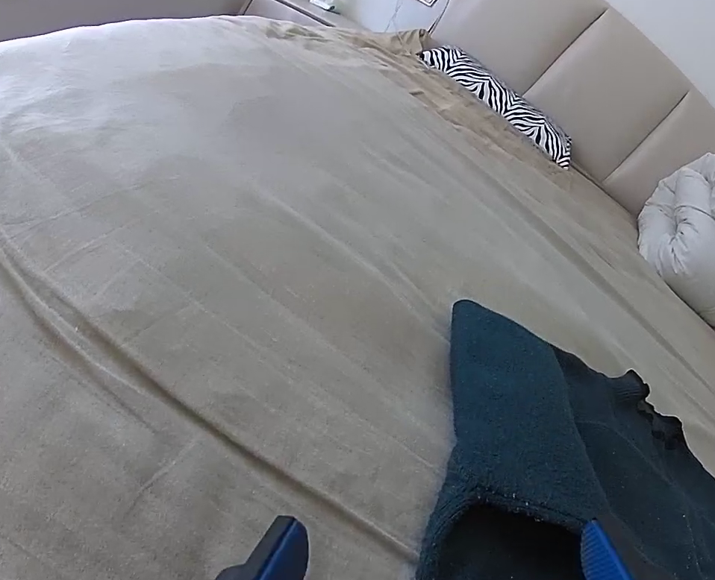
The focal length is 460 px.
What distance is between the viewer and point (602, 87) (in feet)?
4.43

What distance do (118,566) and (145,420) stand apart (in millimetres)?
49

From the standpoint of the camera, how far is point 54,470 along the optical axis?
4.24 inches

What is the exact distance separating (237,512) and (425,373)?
0.13 meters

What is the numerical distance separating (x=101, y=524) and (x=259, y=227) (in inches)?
6.58

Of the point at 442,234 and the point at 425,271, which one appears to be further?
the point at 442,234

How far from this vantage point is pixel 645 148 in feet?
4.51

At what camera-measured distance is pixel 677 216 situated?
3.648ft

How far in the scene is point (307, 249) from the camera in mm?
250

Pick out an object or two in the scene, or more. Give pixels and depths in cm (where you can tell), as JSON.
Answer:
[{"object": "padded headboard", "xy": [592, 54], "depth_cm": 132.3}, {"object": "zebra-print pillow", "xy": [503, 98], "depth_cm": 128.1}, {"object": "beige bed", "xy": [143, 253], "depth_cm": 18.6}, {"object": "dark teal knit sweater", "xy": [517, 478], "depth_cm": 17.9}, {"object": "nightstand", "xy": [286, 5]}]

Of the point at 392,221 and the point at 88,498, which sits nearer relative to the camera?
the point at 88,498

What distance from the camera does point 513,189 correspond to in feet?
2.12

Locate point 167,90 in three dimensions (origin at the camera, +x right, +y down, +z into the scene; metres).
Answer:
(-0.147, -0.157, 0.306)

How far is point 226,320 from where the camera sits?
7.31 inches

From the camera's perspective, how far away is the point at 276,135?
337 millimetres

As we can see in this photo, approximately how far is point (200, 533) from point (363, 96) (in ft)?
1.79

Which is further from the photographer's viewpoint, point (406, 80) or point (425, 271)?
point (406, 80)

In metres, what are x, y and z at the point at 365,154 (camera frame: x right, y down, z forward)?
(0.004, -0.124, 0.407)
